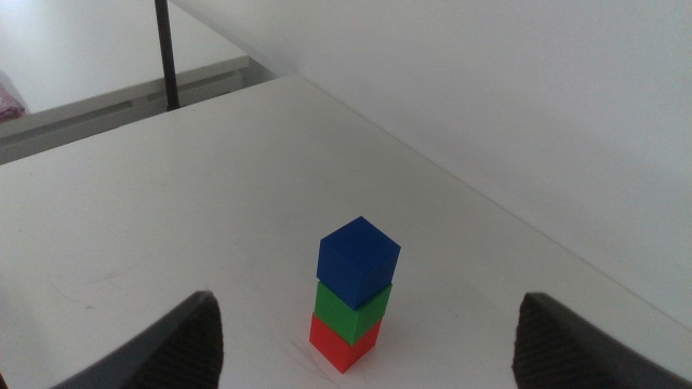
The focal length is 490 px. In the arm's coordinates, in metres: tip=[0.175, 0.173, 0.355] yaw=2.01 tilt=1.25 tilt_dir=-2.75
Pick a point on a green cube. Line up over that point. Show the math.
Green cube: pixel (349, 322)
Spot straight below the gripper: below the picture
Offset right in the picture ≈ 0.034 m
Offset up in the picture ≈ 0.201 m
Picture right, in the arm's axes = (cos(yaw), sin(yaw)) = (cos(2.01), sin(2.01)) = (-0.425, 0.905)
Picture up, in the arm's axes = (-sin(yaw), cos(yaw)) = (-0.905, -0.425)
Move = offset right × picture right + offset up × picture up = 0.034 × (-0.425, 0.905) + 0.201 × (-0.905, -0.425) = (-0.196, -0.055) m
New position = tip + move = (0.175, 0.173) + (-0.196, -0.055) = (-0.021, 0.118) m
Distance to move = √((-0.196)² + (-0.055)²) = 0.204 m
Lined up already (within 0.02 m)? 0.204 ≥ 0.02, so no
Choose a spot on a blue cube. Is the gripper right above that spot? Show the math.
Blue cube: pixel (359, 252)
Spot straight below the gripper: below the picture
Offset right in the picture ≈ 0.031 m
Offset up in the picture ≈ 0.215 m
Picture right, in the arm's axes = (cos(yaw), sin(yaw)) = (cos(2.01), sin(2.01)) = (-0.425, 0.905)
Picture up, in the arm's axes = (-sin(yaw), cos(yaw)) = (-0.905, -0.425)
Move = offset right × picture right + offset up × picture up = 0.031 × (-0.425, 0.905) + 0.215 × (-0.905, -0.425) = (-0.208, -0.063) m
New position = tip + move = (0.175, 0.173) + (-0.208, -0.063) = (-0.033, 0.110) m
Distance to move = √((-0.208)² + (-0.063)²) = 0.217 m
Lined up (within 0.02 m)? 0.217 ≥ 0.02, so no
